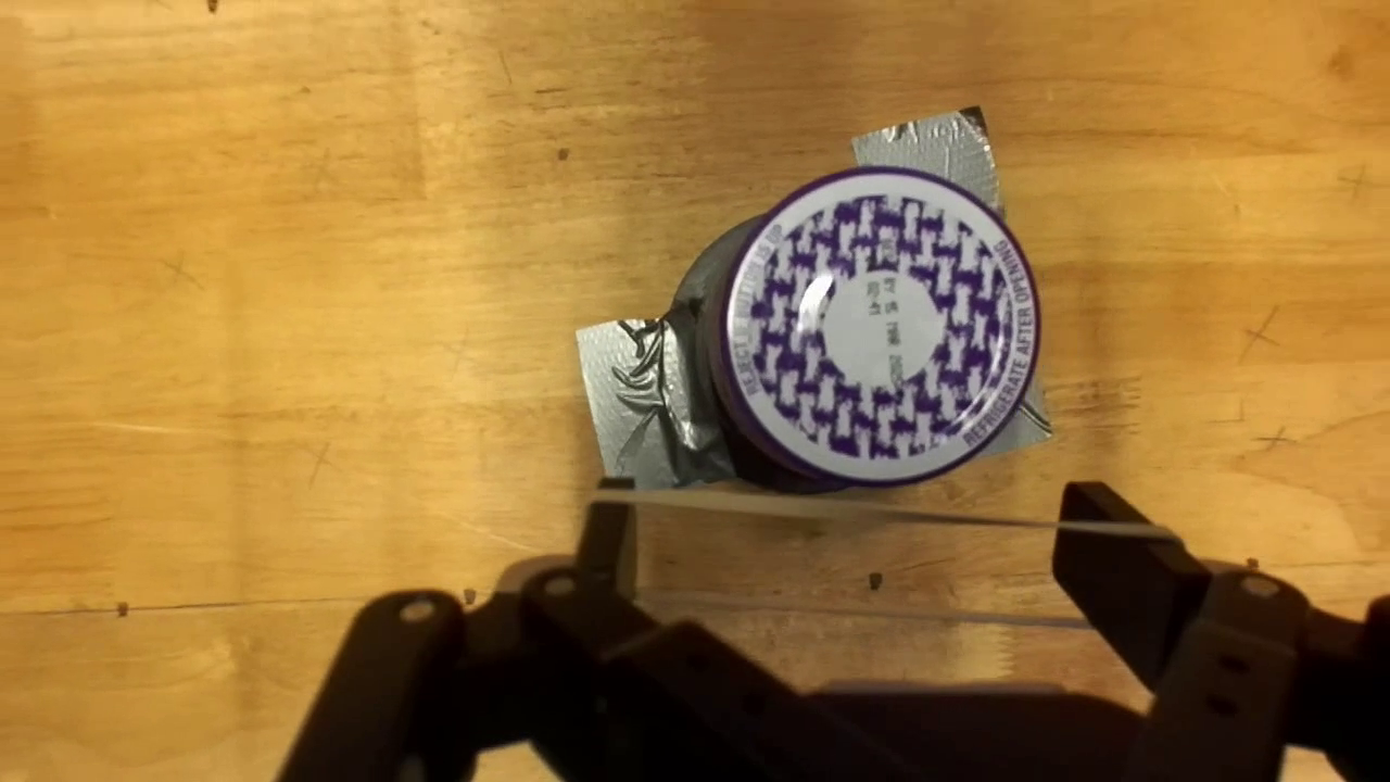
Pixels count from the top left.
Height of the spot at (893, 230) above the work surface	13.5 cm
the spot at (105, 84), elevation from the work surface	0.0 cm
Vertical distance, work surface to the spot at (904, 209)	13.5 cm
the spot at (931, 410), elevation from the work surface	13.5 cm
